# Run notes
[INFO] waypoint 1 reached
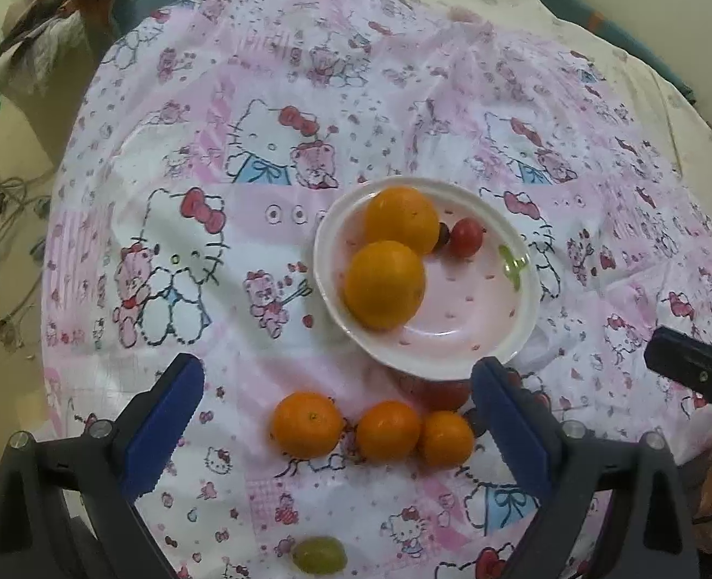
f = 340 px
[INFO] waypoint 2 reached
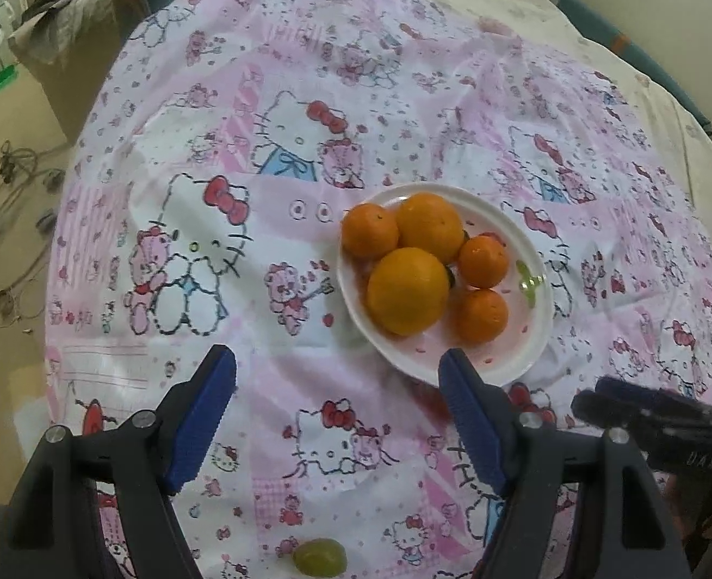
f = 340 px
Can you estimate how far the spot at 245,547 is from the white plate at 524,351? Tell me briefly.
Estimated: 24.8 centimeters.
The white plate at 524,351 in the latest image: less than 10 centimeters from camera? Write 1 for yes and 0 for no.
0
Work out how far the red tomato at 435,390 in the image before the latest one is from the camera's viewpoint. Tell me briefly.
23.0 centimeters or so.
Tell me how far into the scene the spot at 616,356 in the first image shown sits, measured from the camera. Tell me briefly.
26.7 centimeters.
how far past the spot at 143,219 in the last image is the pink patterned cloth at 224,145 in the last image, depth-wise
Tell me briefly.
by 4.3 centimeters
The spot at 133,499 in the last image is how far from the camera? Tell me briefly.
Depth: 4.7 centimeters.
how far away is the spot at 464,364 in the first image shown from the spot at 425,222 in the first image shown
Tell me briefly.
roughly 11.3 centimeters
